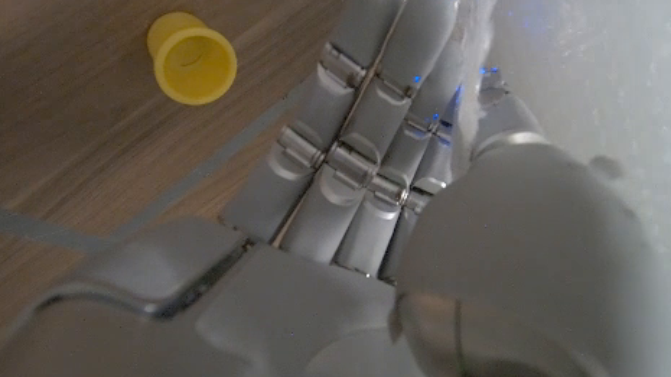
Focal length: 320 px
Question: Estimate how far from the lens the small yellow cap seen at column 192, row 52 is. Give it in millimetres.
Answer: 250 millimetres.

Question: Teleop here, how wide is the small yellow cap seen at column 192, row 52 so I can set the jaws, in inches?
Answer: 2.0 inches.

